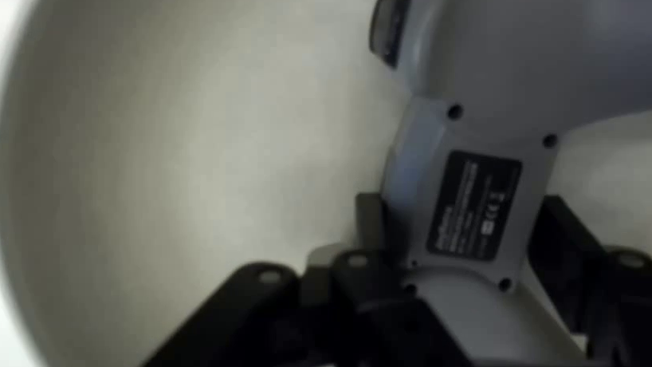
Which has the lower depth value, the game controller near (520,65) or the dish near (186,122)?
The nearer one is the game controller.
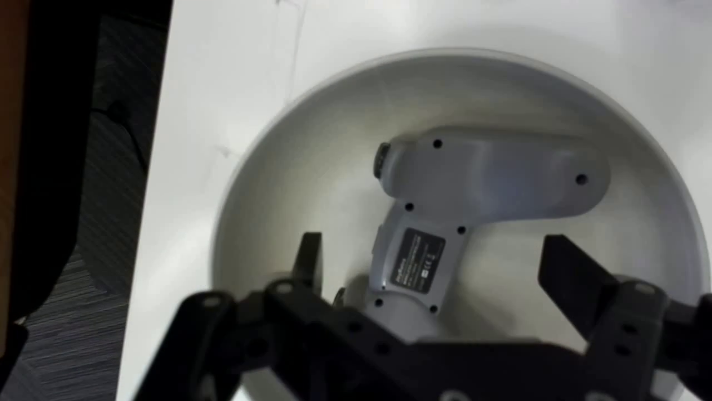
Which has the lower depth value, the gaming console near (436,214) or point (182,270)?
The nearer one is the gaming console near (436,214).
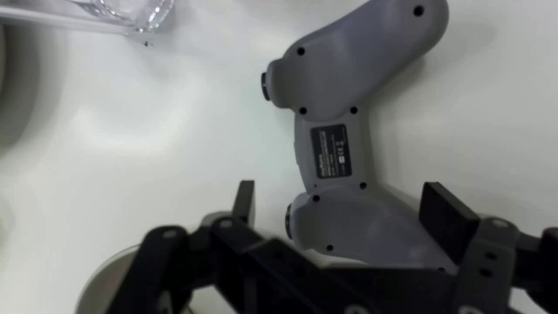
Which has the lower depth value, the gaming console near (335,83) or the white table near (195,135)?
The nearer one is the gaming console.
